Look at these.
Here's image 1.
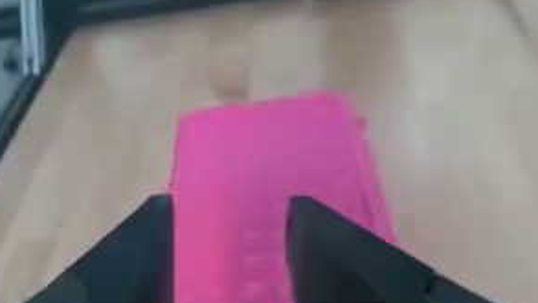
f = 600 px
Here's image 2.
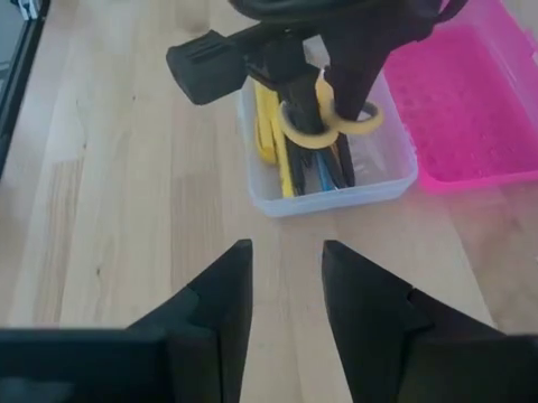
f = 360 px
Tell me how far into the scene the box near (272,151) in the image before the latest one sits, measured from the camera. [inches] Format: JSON {"estimate_in": 14.8}
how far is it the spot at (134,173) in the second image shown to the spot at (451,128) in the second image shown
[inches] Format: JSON {"estimate_in": 11.9}
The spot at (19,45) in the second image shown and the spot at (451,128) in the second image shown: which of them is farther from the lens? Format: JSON {"estimate": "spot at (19,45) in the second image shown"}
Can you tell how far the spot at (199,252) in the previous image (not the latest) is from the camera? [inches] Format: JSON {"estimate_in": 12.4}
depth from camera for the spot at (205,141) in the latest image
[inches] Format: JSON {"estimate_in": 14.3}
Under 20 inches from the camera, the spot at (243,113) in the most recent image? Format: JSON {"estimate": true}
